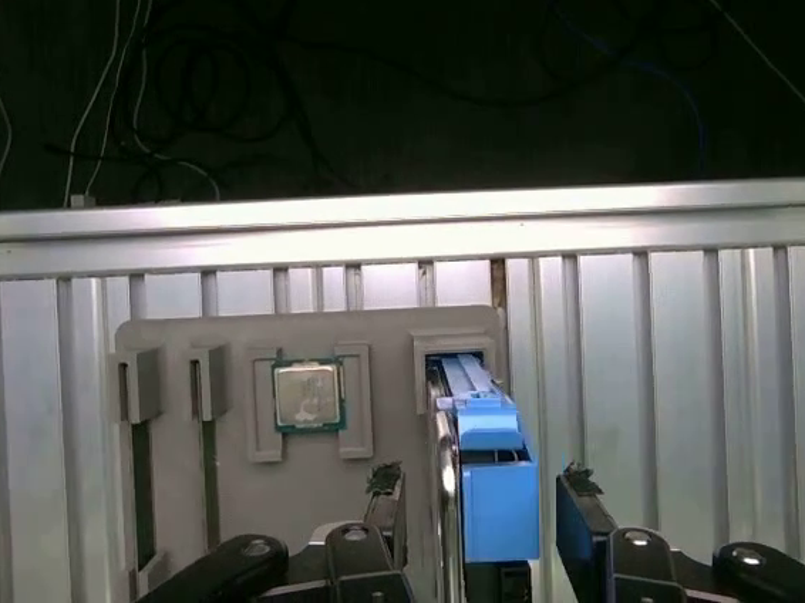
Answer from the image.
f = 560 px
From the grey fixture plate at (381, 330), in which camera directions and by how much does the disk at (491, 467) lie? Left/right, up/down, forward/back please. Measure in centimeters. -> Right: 4.1 centimetres, down: 2.0 centimetres, back: 15.1 centimetres.
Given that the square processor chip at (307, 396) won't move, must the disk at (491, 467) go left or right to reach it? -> Left.
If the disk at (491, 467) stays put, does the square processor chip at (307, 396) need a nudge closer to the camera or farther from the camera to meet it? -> Closer.
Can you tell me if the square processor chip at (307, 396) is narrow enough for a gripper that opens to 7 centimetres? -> Yes.
